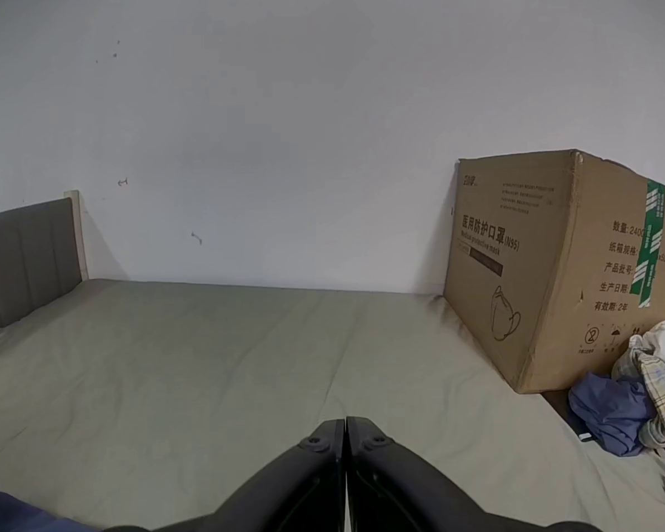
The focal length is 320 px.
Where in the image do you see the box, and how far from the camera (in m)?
(568,273), 0.475 m

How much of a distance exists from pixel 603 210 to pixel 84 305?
1438mm

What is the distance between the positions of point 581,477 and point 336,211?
3.284 ft

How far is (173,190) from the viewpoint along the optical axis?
42.08 inches

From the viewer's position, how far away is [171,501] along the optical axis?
0.992 feet

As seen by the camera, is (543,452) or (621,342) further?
(621,342)

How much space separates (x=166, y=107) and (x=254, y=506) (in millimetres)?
1281

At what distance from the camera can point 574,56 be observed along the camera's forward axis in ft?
2.772

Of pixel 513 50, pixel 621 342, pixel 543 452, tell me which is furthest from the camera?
pixel 513 50

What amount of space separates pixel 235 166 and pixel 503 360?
101.4cm

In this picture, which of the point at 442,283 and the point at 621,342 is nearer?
the point at 621,342

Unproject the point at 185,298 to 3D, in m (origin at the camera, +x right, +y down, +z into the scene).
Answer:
(-0.487, 0.102, 0.974)

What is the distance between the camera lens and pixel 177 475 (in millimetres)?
346

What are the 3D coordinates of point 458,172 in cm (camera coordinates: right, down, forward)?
(43.6, -33.4, 102.4)

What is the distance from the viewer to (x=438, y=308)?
986 mm

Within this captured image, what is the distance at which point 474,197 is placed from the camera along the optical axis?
2.911ft

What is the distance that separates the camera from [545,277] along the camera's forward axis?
0.514 m

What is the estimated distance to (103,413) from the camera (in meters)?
0.430
